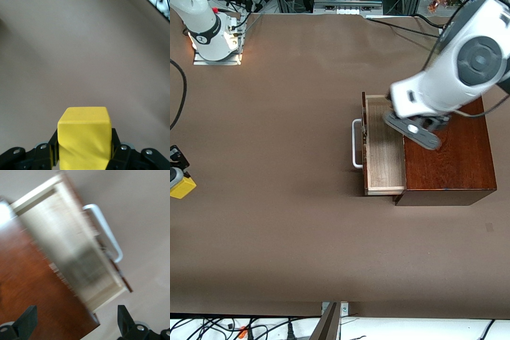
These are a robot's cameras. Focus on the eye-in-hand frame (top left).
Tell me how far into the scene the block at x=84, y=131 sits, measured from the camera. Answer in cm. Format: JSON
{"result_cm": 12.8}
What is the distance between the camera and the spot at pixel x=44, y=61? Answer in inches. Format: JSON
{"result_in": 20.7}
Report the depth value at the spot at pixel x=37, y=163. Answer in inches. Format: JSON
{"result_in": 3.7}
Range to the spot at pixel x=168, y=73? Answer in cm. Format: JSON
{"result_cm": 46.6}
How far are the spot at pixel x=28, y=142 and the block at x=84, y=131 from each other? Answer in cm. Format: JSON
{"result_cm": 54.5}
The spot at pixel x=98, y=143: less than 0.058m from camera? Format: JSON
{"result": false}
